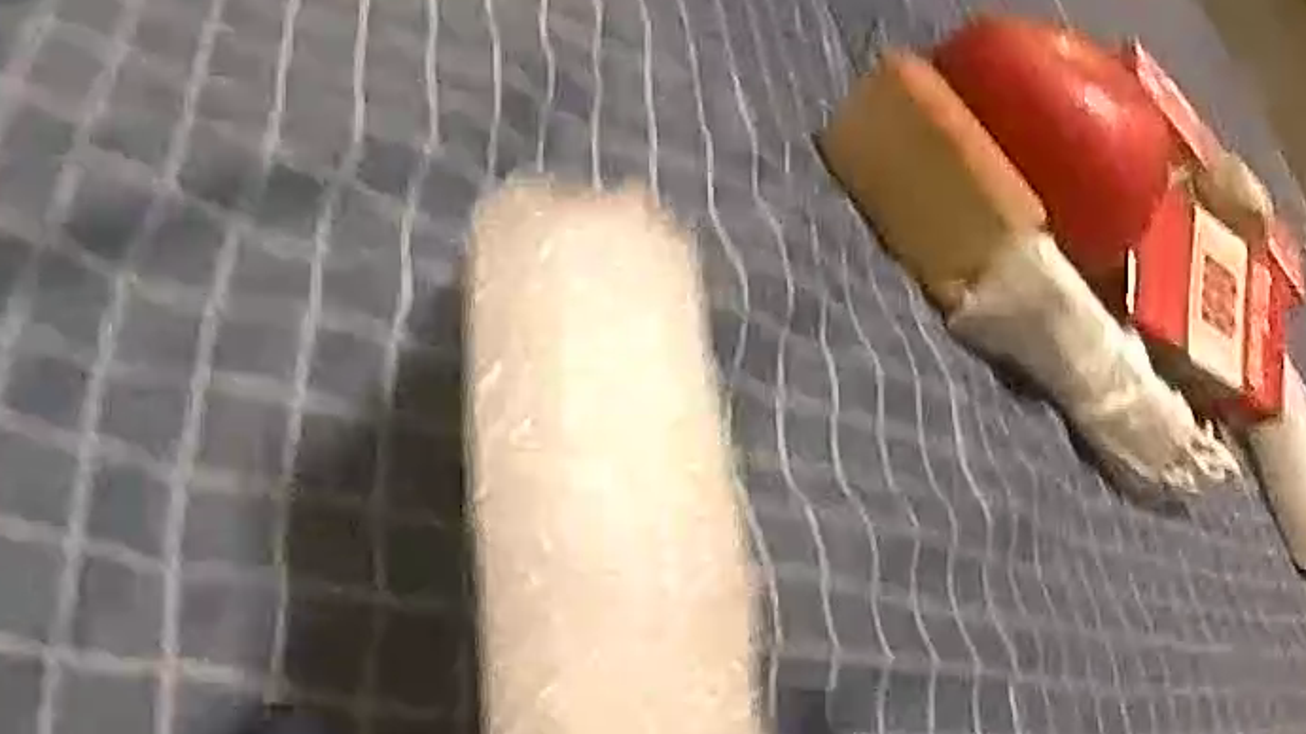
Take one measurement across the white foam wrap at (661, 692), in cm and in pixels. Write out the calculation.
Actual size ≈ 2.6 cm
Edge pixels: (478, 704), (765, 686)
Apparent size = √((765 - 478)² + (704 - 686)²) = 288 px
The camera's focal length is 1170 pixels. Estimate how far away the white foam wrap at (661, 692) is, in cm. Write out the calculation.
Depth = focal length × actual size / apparent size = 1170 × 2.6 / 288 = 10.6 cm
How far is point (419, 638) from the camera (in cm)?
14.0
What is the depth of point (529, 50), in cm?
20.6
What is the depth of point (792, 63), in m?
0.271
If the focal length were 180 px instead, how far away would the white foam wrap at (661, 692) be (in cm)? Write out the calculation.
Depth = focal length × actual size / apparent size = 180 × 2.6 / 288 = 1.6 cm
